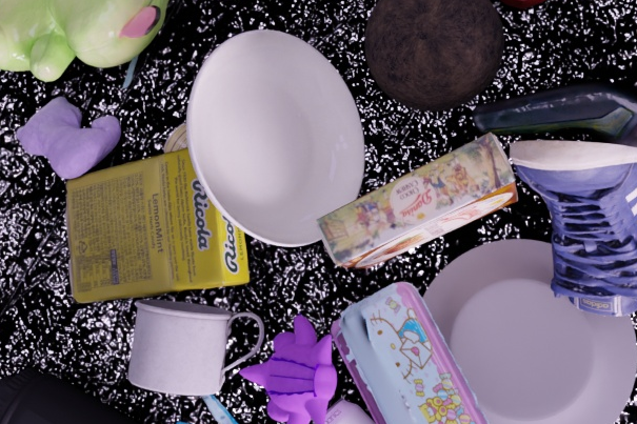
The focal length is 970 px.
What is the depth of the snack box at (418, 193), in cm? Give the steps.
Edges: (328, 253), (510, 162)
True size ~ 16.0 cm
Apparent size = sqrt((510 - 328)**2 + (253 - 162)**2) = 203 px
Depth = focal length * true size / apparent size = 970 * 16.0 / 203 = 76.5 cm
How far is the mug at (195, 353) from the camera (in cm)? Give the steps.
Edges: (130, 347), (261, 347)
True size ~ 11.1 cm
Apparent size = 261 - 130 = 131 px
Depth = focal length * true size / apparent size = 970 * 11.1 / 131 = 82.2 cm
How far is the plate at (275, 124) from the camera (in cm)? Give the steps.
Edges: (275, 30), (275, 245)
True size ~ 18.0 cm
Apparent size = 245 - 30 = 215 px
Depth = focal length * true size / apparent size = 970 * 18.0 / 215 = 81.2 cm
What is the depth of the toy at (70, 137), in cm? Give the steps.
Edges: (115, 117), (57, 174)
True size ~ 7.6 cm
Apparent size = sqrt((115 - 57)**2 + (174 - 117)**2) = 81 px
Depth = focal length * true size / apparent size = 970 * 7.6 / 81 = 91.0 cm
